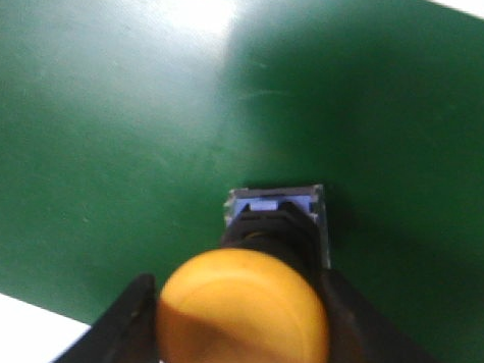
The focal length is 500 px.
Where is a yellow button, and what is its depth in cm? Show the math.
Location: (243, 324)
Edges: (157, 333), (327, 333)
Span in the image = 327 - 157 = 170 px
True span ≈ 3.3 cm
Distance = focal length * true span / span in the image = 500 * 3.3 / 170 = 9.7 cm
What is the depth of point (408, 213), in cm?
17.3
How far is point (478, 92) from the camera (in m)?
0.162
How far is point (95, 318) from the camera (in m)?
0.192
